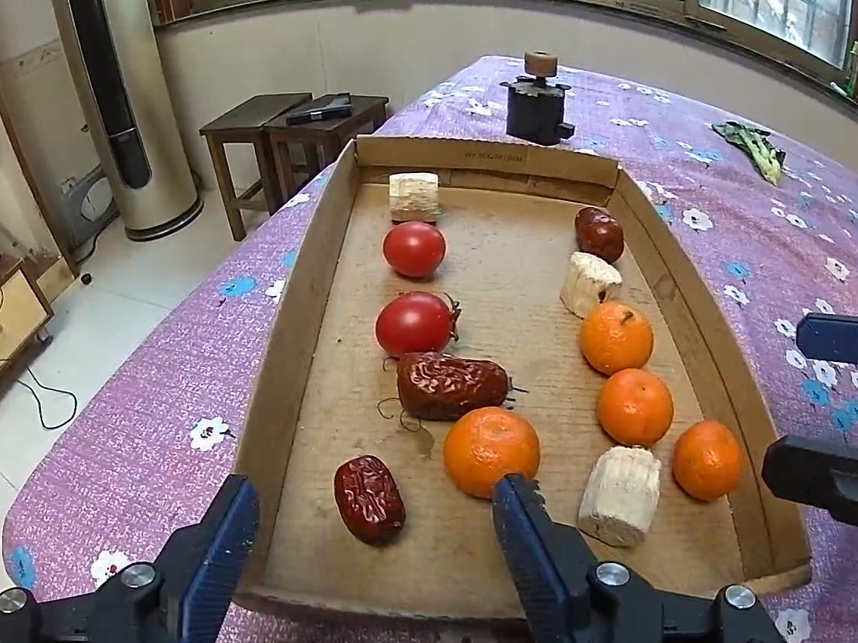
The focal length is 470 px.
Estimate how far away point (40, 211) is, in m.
1.445
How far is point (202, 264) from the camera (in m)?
1.627
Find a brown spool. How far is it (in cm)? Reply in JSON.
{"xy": [540, 64], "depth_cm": 35.8}
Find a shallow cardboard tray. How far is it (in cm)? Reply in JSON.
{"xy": [511, 257], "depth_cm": 26.5}
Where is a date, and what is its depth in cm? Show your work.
Position in the image: (370, 498)
Opposite edges: (354, 457), (383, 546)
Span in pixels = √((383 - 354)² + (546 - 457)²) = 94 px
Physical span ≈ 3.2 cm
Depth = focal length · physical span / span in pixels = 470 · 3.2 / 94 = 16.0 cm
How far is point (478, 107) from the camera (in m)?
0.463
